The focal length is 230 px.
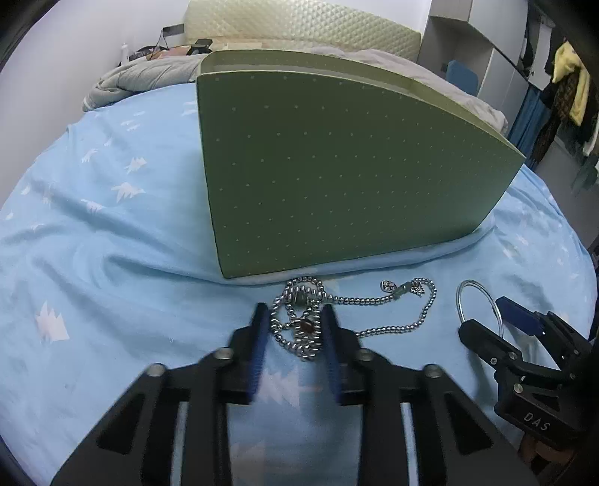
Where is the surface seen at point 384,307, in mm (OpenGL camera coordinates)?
(55, -35, -131)

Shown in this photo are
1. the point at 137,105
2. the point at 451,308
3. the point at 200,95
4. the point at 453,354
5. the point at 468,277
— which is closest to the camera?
the point at 200,95

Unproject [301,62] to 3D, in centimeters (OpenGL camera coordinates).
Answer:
(0.6, 19.0, -17.5)

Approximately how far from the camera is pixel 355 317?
0.410ft

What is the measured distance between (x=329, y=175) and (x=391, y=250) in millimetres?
87

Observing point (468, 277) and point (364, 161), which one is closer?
point (364, 161)

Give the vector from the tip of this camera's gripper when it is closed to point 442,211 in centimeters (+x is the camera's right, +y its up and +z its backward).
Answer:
(10.3, 6.2, -0.5)

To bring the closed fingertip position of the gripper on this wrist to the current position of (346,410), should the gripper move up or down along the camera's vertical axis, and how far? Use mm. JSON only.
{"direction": "down", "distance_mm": 43}

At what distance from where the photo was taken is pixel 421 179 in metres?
0.107

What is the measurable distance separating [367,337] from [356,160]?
0.091m

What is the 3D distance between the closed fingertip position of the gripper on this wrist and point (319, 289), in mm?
19

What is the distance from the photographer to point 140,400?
0.048 metres

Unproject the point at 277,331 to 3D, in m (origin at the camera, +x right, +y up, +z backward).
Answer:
(-0.009, -0.042, -0.113)

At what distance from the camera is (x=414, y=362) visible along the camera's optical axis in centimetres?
10.8

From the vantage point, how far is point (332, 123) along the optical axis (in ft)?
0.240

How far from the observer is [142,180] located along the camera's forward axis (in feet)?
0.576

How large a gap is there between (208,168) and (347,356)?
0.278 feet

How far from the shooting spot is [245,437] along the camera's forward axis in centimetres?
7.7

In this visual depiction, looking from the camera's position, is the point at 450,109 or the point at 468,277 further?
the point at 450,109

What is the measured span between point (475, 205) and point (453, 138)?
8.5 centimetres

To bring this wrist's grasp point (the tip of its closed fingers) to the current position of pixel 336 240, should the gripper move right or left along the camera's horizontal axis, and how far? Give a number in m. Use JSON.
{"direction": "right", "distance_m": 0.023}

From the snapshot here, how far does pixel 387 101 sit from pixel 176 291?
139 millimetres

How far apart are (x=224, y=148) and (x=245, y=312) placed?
0.083 metres

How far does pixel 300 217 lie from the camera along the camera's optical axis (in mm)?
106

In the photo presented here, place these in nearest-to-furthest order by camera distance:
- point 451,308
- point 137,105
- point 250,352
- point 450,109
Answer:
point 250,352 < point 451,308 < point 450,109 < point 137,105

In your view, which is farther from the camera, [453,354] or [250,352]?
[453,354]

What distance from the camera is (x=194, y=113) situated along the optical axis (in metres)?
0.292
